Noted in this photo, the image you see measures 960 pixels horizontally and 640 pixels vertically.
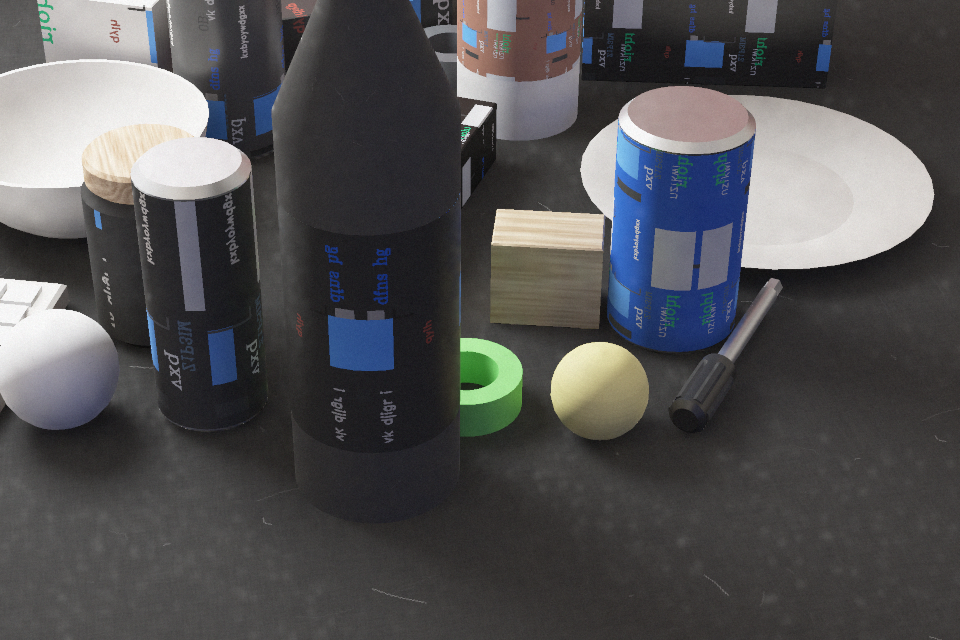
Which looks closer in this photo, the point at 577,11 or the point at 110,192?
the point at 110,192

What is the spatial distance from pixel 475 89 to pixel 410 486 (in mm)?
364

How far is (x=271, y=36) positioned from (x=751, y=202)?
293 mm

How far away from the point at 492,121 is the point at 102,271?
270 mm

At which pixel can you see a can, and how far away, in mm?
(201, 282), 775 mm

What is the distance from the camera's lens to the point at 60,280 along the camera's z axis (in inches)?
36.81

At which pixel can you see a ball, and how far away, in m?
[58,369], 0.793 m

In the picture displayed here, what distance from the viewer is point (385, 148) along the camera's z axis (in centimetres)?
67.0

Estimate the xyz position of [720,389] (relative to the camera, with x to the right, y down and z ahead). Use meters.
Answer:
(0.115, 0.033, 0.835)

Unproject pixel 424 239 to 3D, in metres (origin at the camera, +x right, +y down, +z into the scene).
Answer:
(-0.022, -0.032, 0.701)

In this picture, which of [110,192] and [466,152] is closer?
[110,192]

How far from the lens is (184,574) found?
74.6 cm

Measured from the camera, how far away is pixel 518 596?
73.7cm

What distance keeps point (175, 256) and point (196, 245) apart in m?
0.01

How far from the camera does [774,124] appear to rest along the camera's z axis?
106.6cm

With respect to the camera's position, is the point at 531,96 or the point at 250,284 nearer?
the point at 250,284

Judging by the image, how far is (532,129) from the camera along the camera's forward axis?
1065 millimetres

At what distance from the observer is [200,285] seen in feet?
2.55

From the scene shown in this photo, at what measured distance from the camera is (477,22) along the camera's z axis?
103.5 centimetres
